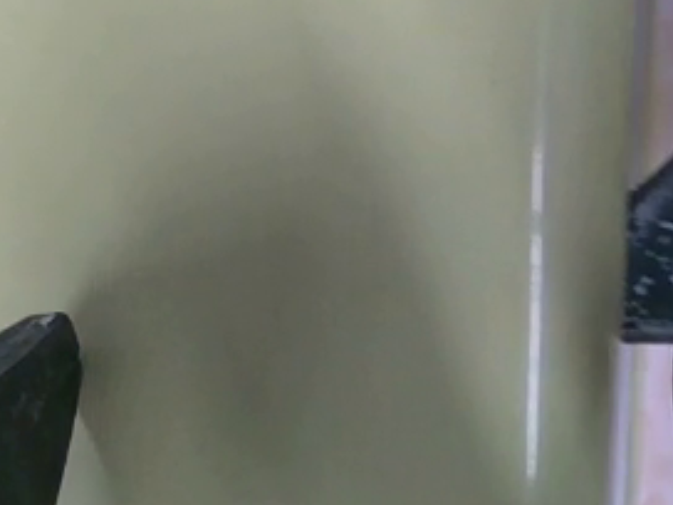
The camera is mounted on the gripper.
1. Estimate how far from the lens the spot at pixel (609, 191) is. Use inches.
6 inches
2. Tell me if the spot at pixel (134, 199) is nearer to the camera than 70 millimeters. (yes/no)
No
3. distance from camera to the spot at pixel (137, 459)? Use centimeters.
15 centimeters
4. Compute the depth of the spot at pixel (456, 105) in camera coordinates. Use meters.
0.14 meters
